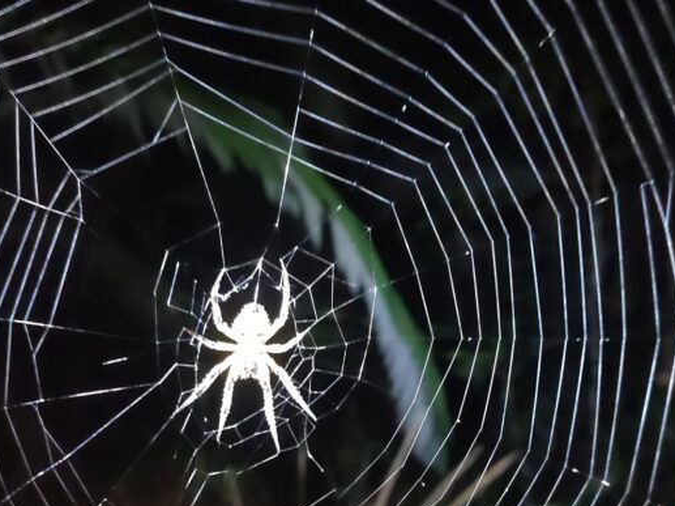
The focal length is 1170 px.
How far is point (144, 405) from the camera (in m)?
0.643
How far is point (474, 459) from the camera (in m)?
0.648
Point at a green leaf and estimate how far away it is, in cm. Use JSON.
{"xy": [346, 243], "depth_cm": 62.9}
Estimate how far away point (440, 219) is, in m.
0.628
